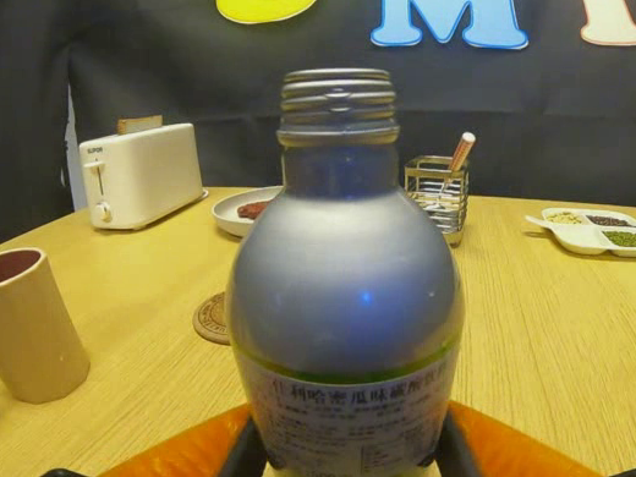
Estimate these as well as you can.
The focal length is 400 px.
Prompt: How far off is the divided white dish seen at column 599, row 232 from whoever took this picture?
Response: 0.395 m

Prompt: I want to know how far the tan cup seen at column 17, row 323 is from the spot at column 171, row 454.
Response: 0.186 m

Prompt: Report the depth value at the round brown coaster seen at column 210, row 318.
Response: 0.320 m

Prompt: What's the camera's distance to the tan cup seen at column 17, row 323?
Response: 0.203 m

Prompt: Depth to the white toaster seen at column 140, row 174, please.
Response: 0.585 m

Prompt: Looking at this photo, what's the depth of the uncapped bottle seen at column 345, row 284?
Response: 0.080 m

Prompt: What distance is the spot at column 423, row 66 from the camera at?
Response: 0.696 m

